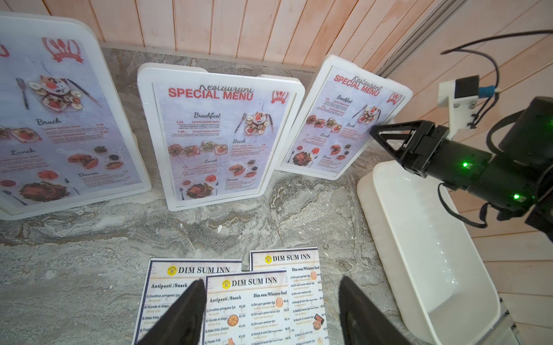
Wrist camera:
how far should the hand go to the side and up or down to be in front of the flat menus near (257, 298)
left 0.023 m, then down 0.222 m
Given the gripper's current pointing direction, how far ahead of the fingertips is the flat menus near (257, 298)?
0.136 m
